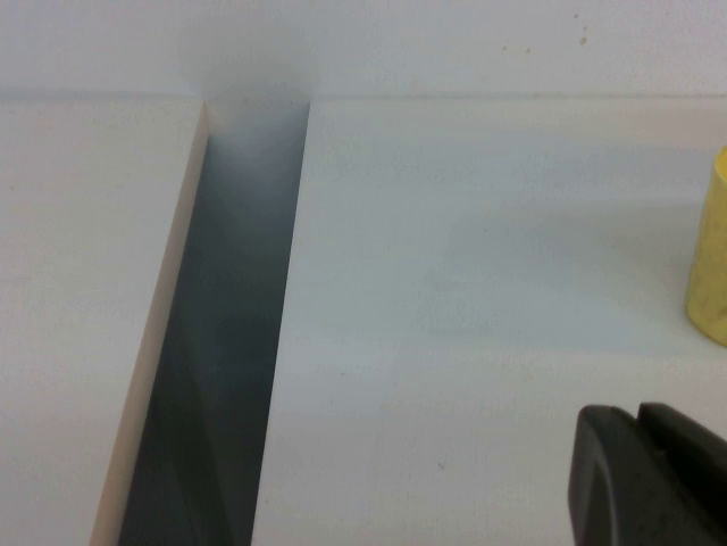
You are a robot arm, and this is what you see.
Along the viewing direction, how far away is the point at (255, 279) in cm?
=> 72.3cm
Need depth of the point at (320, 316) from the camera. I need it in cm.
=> 40.7cm
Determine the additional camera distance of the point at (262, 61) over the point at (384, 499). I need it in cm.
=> 27.1cm
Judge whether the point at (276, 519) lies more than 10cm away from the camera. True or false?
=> True
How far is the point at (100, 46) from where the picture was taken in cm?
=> 56.7cm
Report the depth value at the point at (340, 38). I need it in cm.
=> 57.8cm
